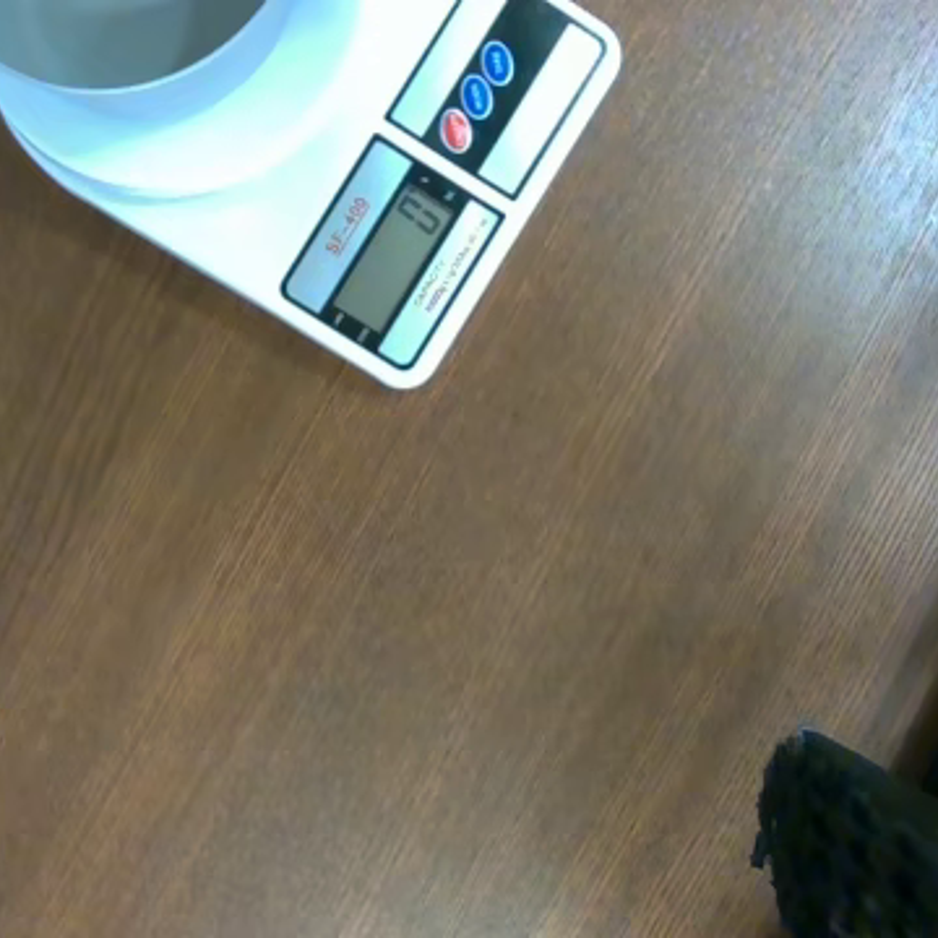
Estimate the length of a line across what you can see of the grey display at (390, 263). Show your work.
Real size ≈ 5.1 cm
Opposite edges: (356, 318), (431, 199)
Size in pixels = √((431 − 356)² + (318 − 199)²) = 141 px
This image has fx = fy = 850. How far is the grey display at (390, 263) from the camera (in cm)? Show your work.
Depth = focal length × real size ÷ size in pixels = 850 × 5.1 ÷ 141 = 30.7 cm
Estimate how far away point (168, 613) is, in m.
0.322
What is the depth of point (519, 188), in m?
0.305
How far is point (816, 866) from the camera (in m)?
0.088
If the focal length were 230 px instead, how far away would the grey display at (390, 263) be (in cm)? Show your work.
Depth = focal length × real size ÷ size in pixels = 230 × 5.1 ÷ 141 = 8.3 cm
